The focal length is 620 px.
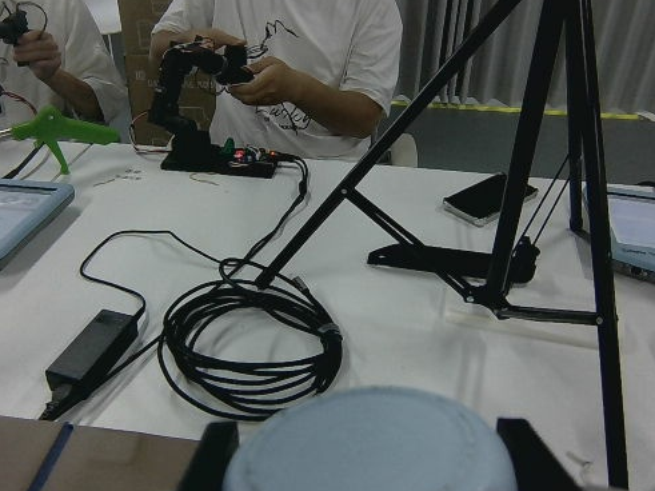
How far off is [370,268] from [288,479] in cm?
74.0

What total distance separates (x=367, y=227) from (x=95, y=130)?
49.3cm

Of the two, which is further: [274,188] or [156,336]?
[274,188]

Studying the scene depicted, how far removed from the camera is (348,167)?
1.106 metres

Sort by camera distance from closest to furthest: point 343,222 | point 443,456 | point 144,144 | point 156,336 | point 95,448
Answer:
1. point 443,456
2. point 95,448
3. point 156,336
4. point 343,222
5. point 144,144

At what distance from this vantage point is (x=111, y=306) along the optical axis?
77.0 centimetres

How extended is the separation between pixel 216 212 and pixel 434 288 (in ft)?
1.186

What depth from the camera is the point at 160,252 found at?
0.871 metres

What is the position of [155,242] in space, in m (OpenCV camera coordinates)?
(-0.247, -0.005, 0.889)

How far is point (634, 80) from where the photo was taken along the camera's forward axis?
10.447ft

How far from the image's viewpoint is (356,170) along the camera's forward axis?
68.8cm

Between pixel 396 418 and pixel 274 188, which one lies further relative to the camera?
pixel 274 188

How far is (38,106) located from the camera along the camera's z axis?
137.2 cm

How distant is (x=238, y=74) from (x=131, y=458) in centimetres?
80.6

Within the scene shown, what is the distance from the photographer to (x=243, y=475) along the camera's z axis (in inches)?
4.75

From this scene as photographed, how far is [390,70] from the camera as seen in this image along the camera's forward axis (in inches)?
56.90

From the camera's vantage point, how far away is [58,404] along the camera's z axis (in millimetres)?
617

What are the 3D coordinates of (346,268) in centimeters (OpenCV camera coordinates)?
(2.6, 3.2, 85.3)

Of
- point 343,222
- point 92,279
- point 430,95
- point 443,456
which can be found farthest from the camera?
point 343,222

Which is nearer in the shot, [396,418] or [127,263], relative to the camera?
[396,418]

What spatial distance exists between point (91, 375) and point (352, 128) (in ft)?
3.035

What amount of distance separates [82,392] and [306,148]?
895 millimetres

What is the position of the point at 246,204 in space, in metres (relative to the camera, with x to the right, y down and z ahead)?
(-0.130, -0.065, 0.988)
